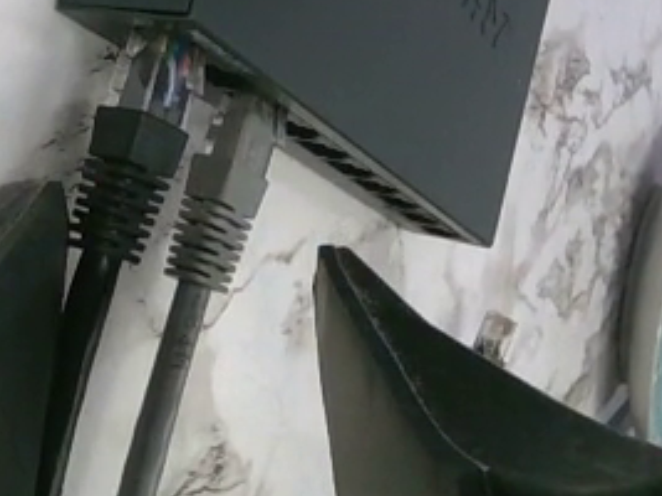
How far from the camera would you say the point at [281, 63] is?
That's 15 cm.
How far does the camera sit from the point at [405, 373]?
Roughly 10 cm from the viewpoint.
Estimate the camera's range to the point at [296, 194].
Looks like 22 cm.
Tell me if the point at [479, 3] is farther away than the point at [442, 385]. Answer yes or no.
yes
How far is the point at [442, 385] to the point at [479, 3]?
About 15 cm.
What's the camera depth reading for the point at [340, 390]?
Somewhere near 12 cm.
